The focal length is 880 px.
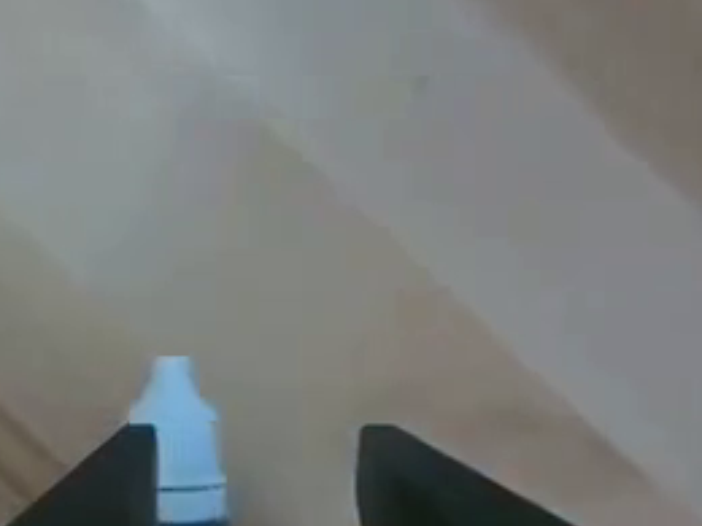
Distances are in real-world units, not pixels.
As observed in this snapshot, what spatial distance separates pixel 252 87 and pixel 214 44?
0.033 feet

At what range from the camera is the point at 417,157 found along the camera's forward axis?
0.163 m

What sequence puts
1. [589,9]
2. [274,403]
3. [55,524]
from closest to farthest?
[55,524] → [274,403] → [589,9]

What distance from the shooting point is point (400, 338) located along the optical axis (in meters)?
0.158

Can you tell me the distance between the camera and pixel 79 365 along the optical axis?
0.141 m

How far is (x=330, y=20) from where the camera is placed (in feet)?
0.529

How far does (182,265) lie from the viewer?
148mm

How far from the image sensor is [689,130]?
17.9 centimetres

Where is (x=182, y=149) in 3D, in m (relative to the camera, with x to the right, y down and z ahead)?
(-0.029, -0.020, 0.151)

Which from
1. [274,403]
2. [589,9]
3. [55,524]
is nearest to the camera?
[55,524]

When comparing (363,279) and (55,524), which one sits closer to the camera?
(55,524)

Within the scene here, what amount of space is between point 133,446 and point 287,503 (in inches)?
2.32

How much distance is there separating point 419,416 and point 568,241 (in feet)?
0.139

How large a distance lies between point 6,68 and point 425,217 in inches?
3.06

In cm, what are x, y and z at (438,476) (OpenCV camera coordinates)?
(0.8, 2.2, 9.1)

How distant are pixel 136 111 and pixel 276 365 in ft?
0.165

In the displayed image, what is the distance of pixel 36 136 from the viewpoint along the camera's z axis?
0.471 feet

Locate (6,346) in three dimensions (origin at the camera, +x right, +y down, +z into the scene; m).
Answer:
(-0.057, 0.014, 0.138)

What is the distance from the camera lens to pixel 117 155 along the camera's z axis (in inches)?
5.79

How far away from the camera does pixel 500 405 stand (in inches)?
6.38

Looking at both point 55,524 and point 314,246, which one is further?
point 314,246

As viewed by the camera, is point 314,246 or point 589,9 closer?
point 314,246
